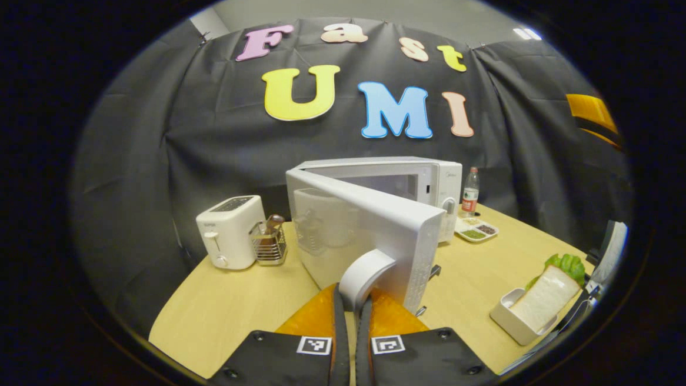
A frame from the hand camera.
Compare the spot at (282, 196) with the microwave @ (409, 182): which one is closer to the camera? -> The microwave @ (409, 182)
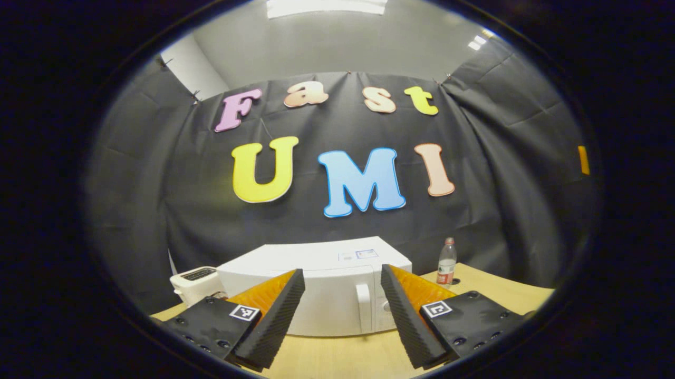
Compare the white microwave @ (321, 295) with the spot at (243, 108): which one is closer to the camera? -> The white microwave @ (321, 295)
